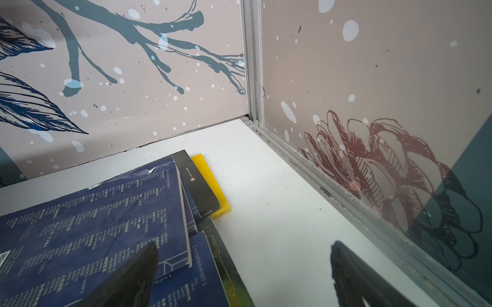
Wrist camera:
7 centimeters forward along the gripper axis — would that still leave it short of the navy book at x=67, y=240? Reply YES or NO.
Answer: NO
Left or right: which way must the jaws travel to line up with the yellow book at x=200, y=159?
Answer: Left.
How much approach distance remains between the fingertips and the yellow book at x=200, y=159? (in centimeters) Round it.
Answer: Estimated 23 centimeters.
